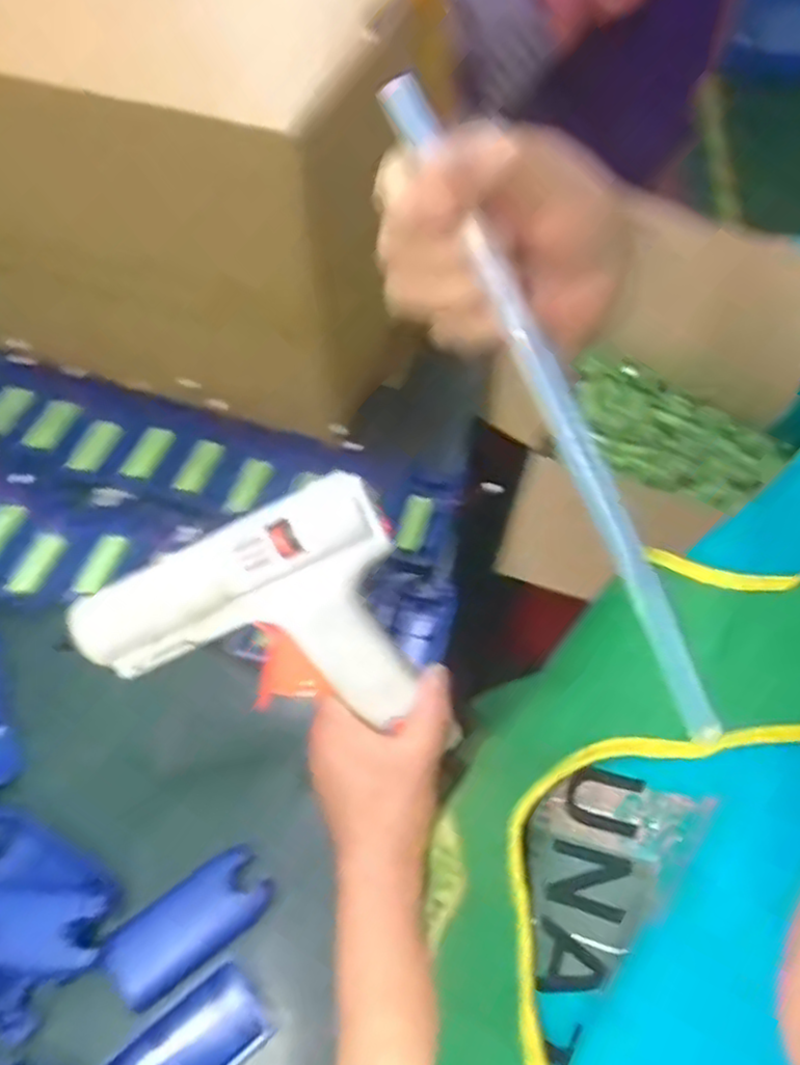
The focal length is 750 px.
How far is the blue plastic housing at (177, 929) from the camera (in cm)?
43.2
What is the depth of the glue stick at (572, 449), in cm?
27.8
